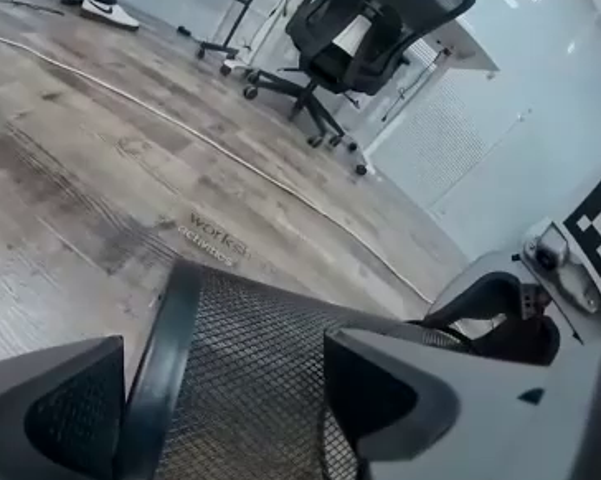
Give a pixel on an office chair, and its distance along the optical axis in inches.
column 382, row 5, 29.1 in
